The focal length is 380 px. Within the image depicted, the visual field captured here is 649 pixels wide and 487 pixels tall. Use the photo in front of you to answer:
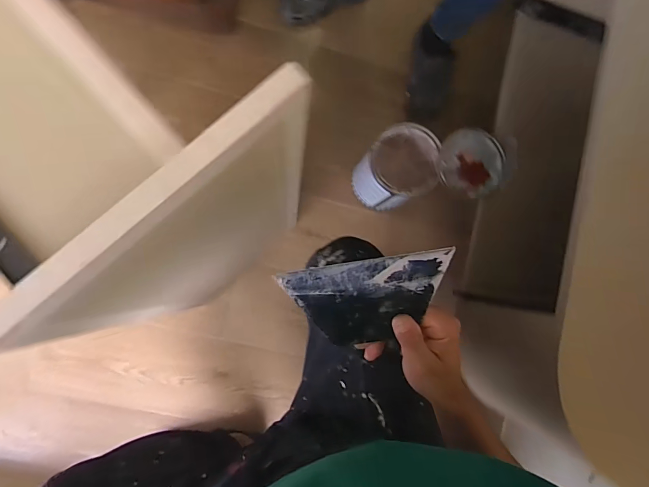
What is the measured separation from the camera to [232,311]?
958mm

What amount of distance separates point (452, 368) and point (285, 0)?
0.95 m

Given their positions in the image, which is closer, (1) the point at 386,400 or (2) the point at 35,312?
(2) the point at 35,312

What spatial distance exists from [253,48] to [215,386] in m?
0.89

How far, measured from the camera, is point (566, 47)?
31.19 inches

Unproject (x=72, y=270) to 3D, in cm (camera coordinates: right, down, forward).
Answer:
(-17.4, 1.8, 26.2)

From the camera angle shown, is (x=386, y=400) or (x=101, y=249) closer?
(x=101, y=249)

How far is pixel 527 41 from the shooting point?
863 mm

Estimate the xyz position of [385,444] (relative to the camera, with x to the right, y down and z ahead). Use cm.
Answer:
(5.6, 18.7, 35.5)

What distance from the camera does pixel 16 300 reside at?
0.853 feet

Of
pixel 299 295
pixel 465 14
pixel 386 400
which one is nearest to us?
pixel 299 295

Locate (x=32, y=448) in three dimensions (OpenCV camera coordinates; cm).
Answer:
(-67.2, 47.1, 87.5)

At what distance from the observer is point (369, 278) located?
1.071 feet

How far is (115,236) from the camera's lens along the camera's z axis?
0.27 metres

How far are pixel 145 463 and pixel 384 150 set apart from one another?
780mm

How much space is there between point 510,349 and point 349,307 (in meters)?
0.52

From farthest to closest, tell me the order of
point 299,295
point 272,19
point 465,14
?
1. point 272,19
2. point 465,14
3. point 299,295

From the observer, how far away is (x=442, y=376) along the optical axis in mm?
373

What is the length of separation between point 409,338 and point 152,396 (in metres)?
0.80

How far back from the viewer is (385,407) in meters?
0.54

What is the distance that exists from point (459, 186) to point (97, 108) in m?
0.73

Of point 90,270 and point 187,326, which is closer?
point 90,270

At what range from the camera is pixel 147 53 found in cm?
95.9
